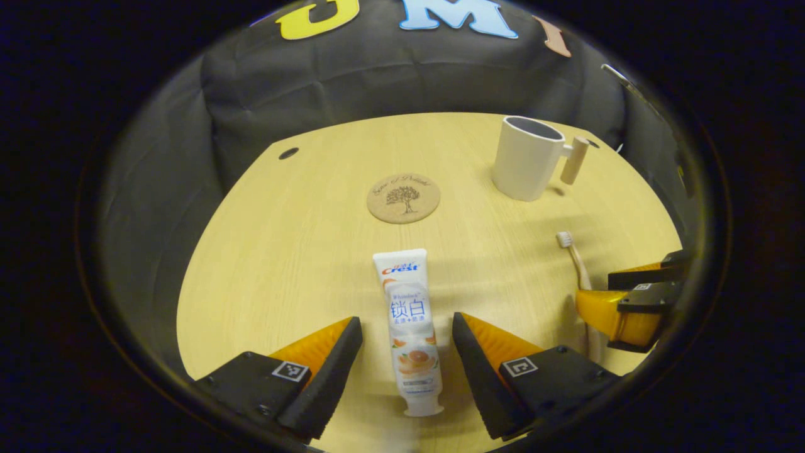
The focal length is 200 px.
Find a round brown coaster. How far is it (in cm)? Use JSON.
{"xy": [404, 195], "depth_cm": 24.4}
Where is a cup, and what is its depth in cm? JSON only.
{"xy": [532, 146], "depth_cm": 16.4}
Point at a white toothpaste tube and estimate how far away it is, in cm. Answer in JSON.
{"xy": [400, 266], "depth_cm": 17.2}
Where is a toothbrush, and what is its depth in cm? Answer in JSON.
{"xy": [563, 236], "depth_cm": 17.7}
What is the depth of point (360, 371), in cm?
12.1
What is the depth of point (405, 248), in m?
0.199
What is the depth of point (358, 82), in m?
0.510
